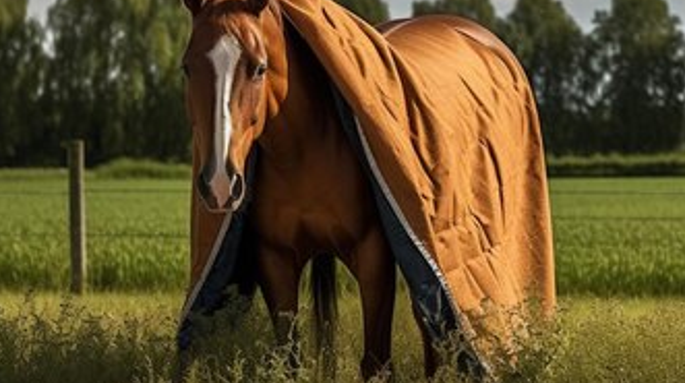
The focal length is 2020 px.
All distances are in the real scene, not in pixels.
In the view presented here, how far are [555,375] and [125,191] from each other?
35.3m

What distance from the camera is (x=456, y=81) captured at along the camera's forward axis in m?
12.3

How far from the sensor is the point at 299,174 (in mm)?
10662

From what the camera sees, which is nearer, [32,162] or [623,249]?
[623,249]

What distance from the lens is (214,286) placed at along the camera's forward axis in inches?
444

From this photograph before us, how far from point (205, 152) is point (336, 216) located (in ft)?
3.52

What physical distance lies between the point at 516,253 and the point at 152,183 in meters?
42.6

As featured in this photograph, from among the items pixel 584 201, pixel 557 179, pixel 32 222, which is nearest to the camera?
pixel 32 222

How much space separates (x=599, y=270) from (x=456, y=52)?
368 inches

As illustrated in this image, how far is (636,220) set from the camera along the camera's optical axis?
33.6 m

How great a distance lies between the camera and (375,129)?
34.7 ft

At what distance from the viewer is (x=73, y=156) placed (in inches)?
779

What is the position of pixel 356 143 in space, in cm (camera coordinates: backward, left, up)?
(-1072, -8, 25)

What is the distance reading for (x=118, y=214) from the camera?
35383mm

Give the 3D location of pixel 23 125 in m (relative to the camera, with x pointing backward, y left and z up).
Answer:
(-74.09, 11.65, 2.42)

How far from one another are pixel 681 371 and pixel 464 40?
3.21 meters

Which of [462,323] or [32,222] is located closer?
[462,323]

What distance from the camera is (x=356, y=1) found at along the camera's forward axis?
7734cm

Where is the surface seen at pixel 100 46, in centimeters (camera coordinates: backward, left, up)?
(-7530, 900, 539)

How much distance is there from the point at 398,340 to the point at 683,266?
10443mm

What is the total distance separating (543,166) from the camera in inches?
536

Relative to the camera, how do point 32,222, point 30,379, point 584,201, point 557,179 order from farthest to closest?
1. point 557,179
2. point 584,201
3. point 32,222
4. point 30,379

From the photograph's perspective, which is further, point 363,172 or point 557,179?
point 557,179
